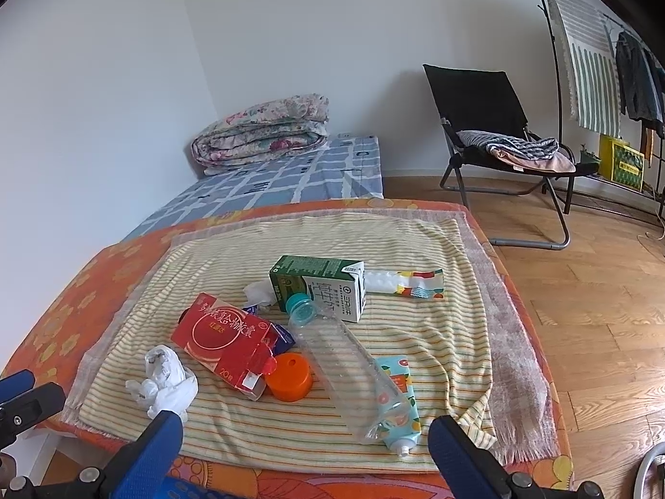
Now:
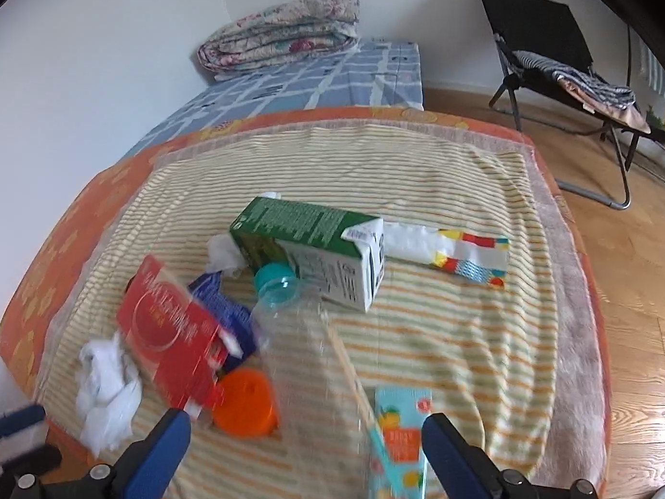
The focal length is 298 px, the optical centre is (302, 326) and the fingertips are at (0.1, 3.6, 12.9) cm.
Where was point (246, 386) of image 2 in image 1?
[289, 361]
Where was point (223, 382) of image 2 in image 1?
[275, 358]
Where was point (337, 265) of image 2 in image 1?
[339, 289]
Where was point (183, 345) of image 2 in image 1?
[243, 339]
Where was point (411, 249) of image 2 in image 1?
[381, 285]
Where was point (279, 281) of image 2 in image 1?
[303, 301]
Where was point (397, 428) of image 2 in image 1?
[390, 376]
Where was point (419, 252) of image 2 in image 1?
[386, 286]
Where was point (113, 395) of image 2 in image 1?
[179, 381]
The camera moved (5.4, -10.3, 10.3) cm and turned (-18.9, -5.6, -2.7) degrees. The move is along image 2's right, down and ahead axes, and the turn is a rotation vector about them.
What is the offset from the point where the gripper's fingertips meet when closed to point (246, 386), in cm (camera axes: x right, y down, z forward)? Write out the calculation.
Match in image 1: (289, 361)
Lens distortion: small
With the camera's turn undone = (289, 361) rotated by (18.9, 5.6, 2.7) degrees = (319, 262)
Shift in y = 262 - 386 = -124 px
Pixels from centre = 262 - 326 = -64 px
Depth = (focal length × move down - pixels from centre × move ahead) / shift = (298 × (-10.3) - (-64) × 10.3) / (-124) = (-3069.4 - (-659.2)) / (-124) = -2410.2 / (-124) = 19.4 cm
Right of the camera ≈ -3.8 cm
Down from the camera ≈ 4.0 cm
Offset = (right, down, depth) - fingertips = (-3.8, 4.0, 19.4) - (0.1, 3.6, 12.9) = (-3.9, 0.4, 6.5) cm
Is that point where the fingertips would close? no
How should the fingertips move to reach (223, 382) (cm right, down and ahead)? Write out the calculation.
Match in image 1: (275, 358)
Lens distortion: small
With the camera's turn undone = (275, 358) rotated by (18.9, 5.6, 2.7) degrees = (305, 258)
Shift in y = 258 - 382 = -124 px
Pixels from centre = 258 - 326 = -68 px
Depth = (focal length × move down - pixels from centre × move ahead) / shift = (298 × (-10.3) - (-68) × 10.3) / (-124) = (-3069.4 - (-700.4)) / (-124) = -2369 / (-124) = 19.1 cm
Right of the camera ≈ -5.3 cm
Down from the camera ≈ 3.7 cm
Offset = (right, down, depth) - fingertips = (-5.3, 3.7, 19.1) - (0.1, 3.6, 12.9) = (-5.4, 0.1, 6.2) cm
Is that point where the fingertips would close? no
